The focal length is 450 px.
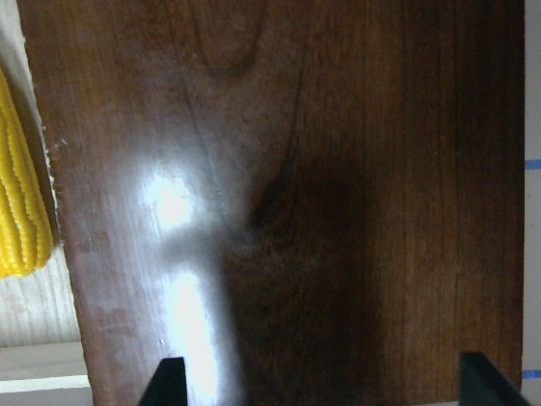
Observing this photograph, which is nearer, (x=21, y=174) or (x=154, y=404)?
(x=154, y=404)

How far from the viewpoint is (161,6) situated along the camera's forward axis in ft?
0.751

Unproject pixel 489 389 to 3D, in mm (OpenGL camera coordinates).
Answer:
(60, -51, -121)

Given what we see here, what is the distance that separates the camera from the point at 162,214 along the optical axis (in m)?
0.249

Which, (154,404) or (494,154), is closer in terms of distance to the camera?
(154,404)

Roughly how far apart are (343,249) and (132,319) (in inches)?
5.03

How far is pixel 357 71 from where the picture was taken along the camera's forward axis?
9.12 inches

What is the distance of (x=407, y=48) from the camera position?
0.751 feet

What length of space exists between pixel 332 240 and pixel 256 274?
0.047 meters

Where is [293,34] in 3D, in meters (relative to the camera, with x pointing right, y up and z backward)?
(0.012, 0.087, -0.229)

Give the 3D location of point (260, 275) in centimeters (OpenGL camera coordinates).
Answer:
(-0.5, -4.1, -25.4)

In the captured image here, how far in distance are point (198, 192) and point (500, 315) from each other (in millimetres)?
186

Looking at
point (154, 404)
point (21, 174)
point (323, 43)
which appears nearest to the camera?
point (154, 404)

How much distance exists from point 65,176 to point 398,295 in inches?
7.73

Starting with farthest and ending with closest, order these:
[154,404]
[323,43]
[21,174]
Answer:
[21,174] → [323,43] → [154,404]

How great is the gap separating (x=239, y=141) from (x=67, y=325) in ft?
0.758

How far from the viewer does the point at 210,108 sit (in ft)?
0.779

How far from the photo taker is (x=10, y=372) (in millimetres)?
332

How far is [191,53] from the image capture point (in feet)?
0.763

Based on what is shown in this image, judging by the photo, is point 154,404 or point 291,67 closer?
point 154,404

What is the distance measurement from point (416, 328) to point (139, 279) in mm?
161

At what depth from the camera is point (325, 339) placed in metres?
0.260

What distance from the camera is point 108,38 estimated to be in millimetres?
232
